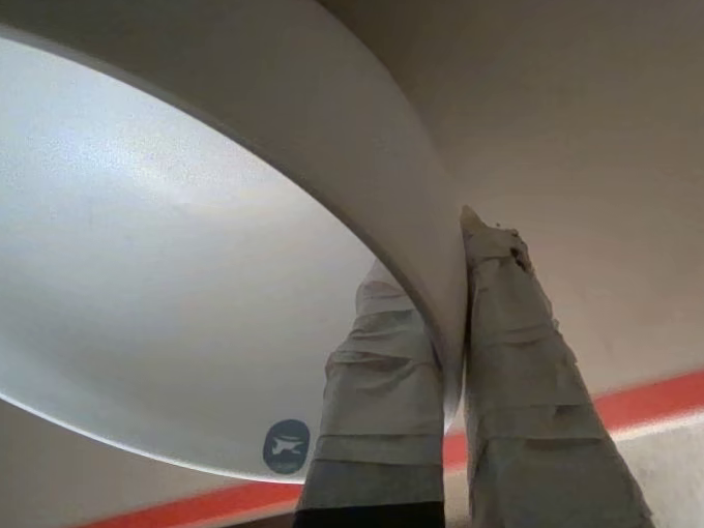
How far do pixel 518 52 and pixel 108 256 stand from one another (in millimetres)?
113

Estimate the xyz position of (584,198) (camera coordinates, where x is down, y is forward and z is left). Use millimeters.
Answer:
(-14, 144, -51)

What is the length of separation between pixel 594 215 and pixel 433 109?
44 millimetres

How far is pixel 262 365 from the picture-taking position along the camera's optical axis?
0.17m

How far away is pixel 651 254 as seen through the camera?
140 mm

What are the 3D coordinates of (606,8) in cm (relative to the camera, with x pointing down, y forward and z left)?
(-5.3, 13.7, -5.3)

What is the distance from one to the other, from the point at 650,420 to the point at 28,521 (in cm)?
20.6

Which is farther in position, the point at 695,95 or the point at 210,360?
the point at 210,360

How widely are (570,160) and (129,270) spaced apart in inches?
4.44

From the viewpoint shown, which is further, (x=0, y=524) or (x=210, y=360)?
(x=0, y=524)

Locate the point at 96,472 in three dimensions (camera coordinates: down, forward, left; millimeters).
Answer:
(67, 217, 82)

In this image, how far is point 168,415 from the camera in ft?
0.57

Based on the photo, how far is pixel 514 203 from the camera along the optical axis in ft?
0.49

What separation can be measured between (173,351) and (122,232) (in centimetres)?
3.3

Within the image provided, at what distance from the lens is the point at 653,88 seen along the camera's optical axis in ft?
0.44

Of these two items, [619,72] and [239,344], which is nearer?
[619,72]

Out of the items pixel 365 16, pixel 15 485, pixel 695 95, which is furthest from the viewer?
pixel 15 485

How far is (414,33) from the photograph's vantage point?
0.502 ft

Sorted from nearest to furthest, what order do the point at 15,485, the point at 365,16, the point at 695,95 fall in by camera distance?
the point at 695,95 < the point at 365,16 < the point at 15,485

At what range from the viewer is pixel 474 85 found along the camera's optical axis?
0.490 feet

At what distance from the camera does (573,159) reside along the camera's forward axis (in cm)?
14.3

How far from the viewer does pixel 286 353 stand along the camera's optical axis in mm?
172

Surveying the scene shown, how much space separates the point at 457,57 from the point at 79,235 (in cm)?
10.4
